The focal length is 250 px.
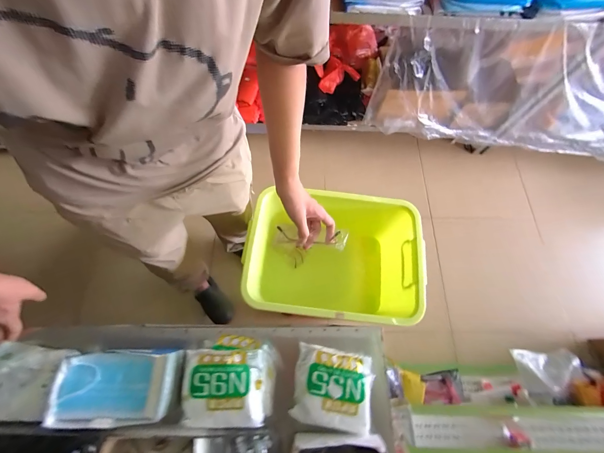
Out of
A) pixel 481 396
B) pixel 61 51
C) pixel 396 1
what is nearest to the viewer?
pixel 61 51

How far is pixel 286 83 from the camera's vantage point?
16.86 inches

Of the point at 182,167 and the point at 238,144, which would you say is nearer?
the point at 182,167

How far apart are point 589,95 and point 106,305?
2.66 m

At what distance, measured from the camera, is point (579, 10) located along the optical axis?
0.88 meters

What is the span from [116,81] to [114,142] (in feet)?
0.37

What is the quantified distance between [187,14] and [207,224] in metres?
1.05

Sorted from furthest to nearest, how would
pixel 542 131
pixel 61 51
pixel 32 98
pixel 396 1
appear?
pixel 542 131 > pixel 396 1 > pixel 32 98 > pixel 61 51

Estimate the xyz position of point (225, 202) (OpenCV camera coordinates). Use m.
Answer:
(-0.203, -0.063, 0.675)

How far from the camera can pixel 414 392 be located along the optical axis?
1000 millimetres

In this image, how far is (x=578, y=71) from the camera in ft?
3.62

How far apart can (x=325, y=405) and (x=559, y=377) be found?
123.7 cm

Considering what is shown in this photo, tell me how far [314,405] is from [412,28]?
1238 mm

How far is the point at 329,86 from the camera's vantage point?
4.524 ft

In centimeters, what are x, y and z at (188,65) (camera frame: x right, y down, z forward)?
(-11.5, -16.2, 25.7)

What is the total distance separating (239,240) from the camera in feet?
3.81

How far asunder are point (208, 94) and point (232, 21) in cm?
8.1

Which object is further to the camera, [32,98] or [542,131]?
[542,131]

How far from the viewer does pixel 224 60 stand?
10.68 inches

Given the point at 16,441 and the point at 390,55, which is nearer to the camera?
the point at 16,441

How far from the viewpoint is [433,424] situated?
2.383 feet

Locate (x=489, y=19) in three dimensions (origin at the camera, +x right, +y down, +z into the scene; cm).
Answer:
(67.1, -74.1, 91.3)

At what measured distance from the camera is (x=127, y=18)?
0.20 meters
